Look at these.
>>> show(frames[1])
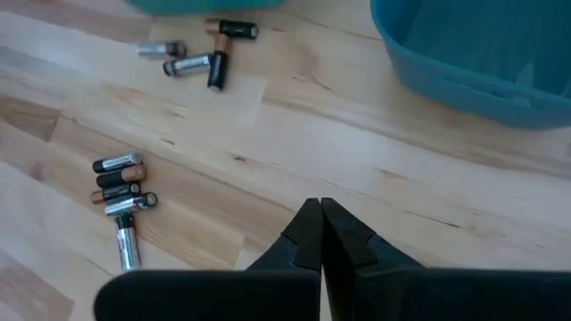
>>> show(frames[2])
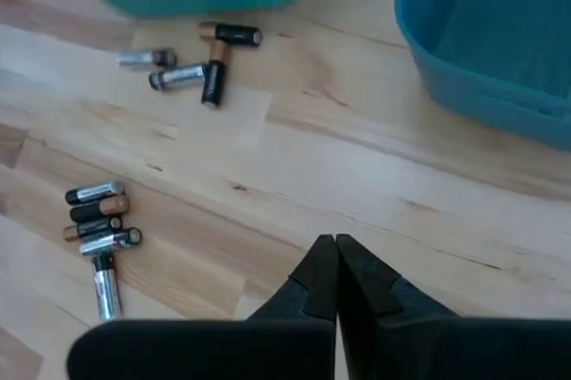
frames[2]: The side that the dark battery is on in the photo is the left.
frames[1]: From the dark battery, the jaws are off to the right as seen in the photo.
